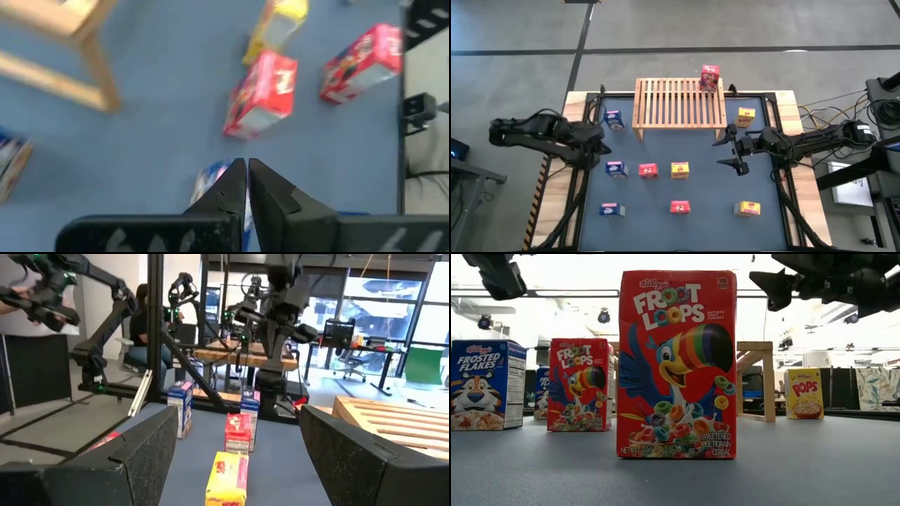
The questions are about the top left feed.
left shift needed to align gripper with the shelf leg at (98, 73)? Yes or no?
Yes.

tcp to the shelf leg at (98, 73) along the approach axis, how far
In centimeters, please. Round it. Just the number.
12

